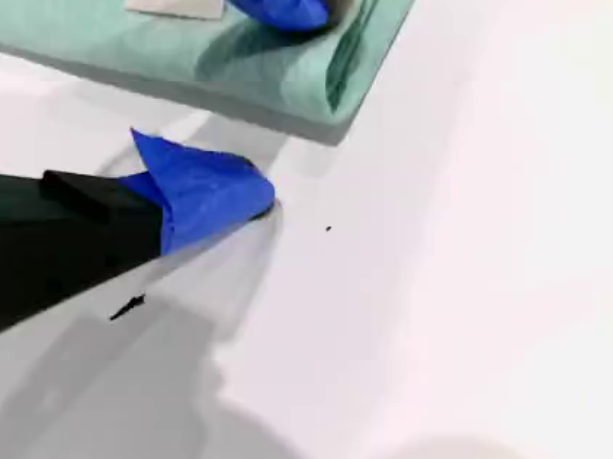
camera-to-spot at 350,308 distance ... 10.5 cm
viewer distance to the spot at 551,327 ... 9.6 cm
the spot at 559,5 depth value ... 10.4 cm
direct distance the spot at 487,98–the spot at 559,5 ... 2.1 cm
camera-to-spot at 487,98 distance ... 10.5 cm
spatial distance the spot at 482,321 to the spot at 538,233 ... 1.8 cm
